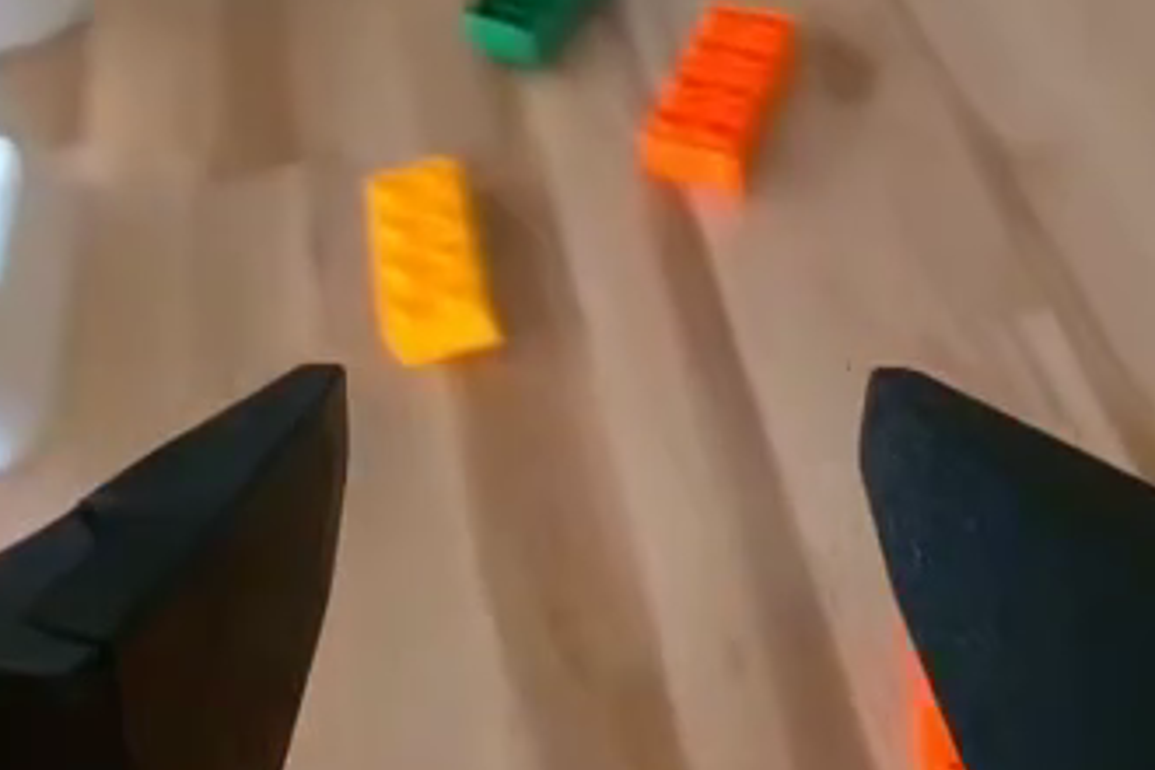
<question>Suppose the red-orange studded block at pixel [712, 110] gets carried past the orange-yellow brick at pixel [432, 302] to its far side. Would it go right or left across the image?</question>
<answer>left</answer>
<question>To guard the orange-yellow brick at pixel [432, 302] against a sideways collision with the red-orange studded block at pixel [712, 110], on which side of the orange-yellow brick at pixel [432, 302] should a bumper go, left or right?</question>
<answer>right</answer>
